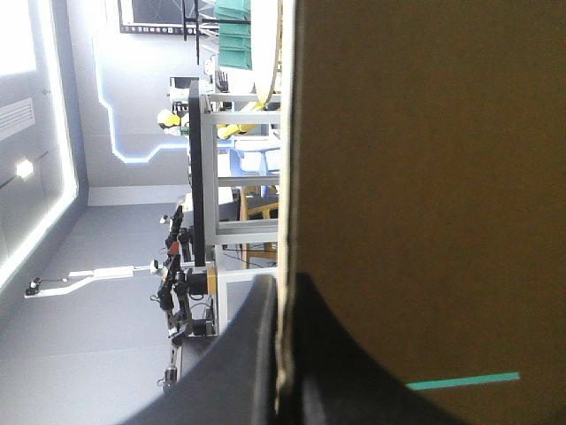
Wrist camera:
How far into the scene is the surface at (210, 289), counting from the camera in meters? Just the number.
2.14
What is the direct line distance between the surface at (352, 397) and the surface at (172, 255) in meters? Just the number.
2.09
Q: distance between the surface at (210, 289) and the surface at (80, 61) in meters? Just the number.
4.12
Along the camera's depth axis, how much farther is the surface at (80, 61) than the surface at (268, 119) in meters? Just the number.
3.13
What's the distance from my viewpoint to the surface at (352, 397) in meters? Just the number.
0.06
